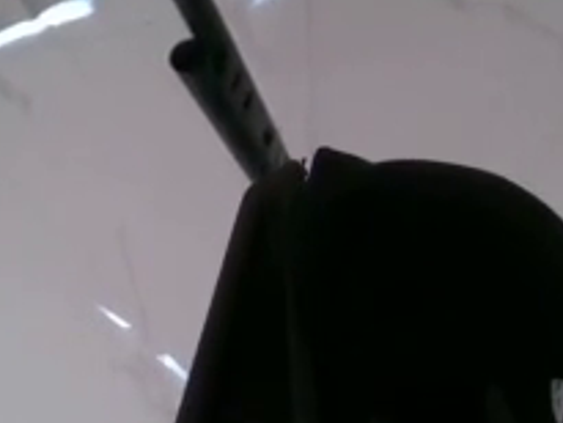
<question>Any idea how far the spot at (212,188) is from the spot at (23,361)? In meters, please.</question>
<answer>0.38 m</answer>
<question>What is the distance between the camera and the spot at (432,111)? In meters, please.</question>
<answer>1.32 m</answer>
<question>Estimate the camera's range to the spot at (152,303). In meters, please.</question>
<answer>1.30 m</answer>
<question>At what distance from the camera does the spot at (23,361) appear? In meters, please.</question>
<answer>1.31 m</answer>
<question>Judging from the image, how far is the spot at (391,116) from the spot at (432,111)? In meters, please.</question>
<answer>0.06 m</answer>
